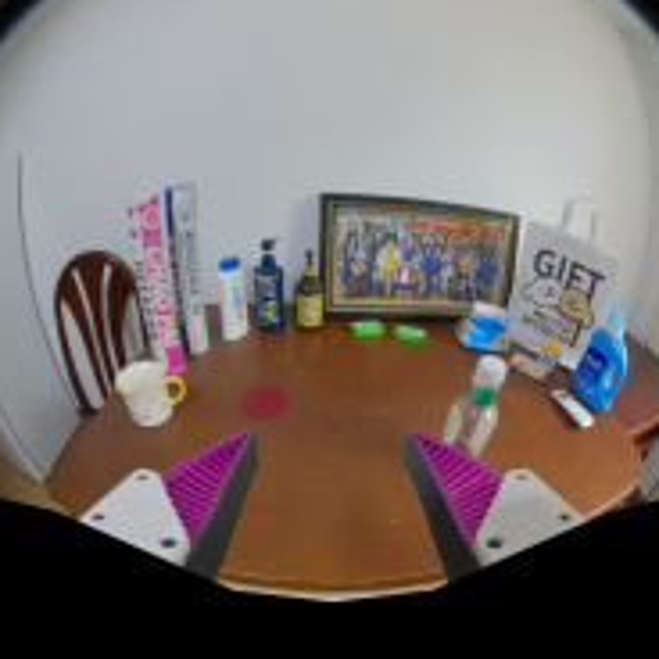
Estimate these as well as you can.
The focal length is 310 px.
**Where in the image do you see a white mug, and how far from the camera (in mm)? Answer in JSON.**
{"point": [152, 392], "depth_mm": 454}

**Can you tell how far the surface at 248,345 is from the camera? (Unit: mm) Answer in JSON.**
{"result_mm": 744}

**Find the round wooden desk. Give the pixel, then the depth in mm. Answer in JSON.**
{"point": [327, 456], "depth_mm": 473}

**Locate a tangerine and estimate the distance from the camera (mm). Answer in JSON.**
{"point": null, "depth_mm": null}

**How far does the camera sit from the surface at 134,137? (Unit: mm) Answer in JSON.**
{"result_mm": 661}

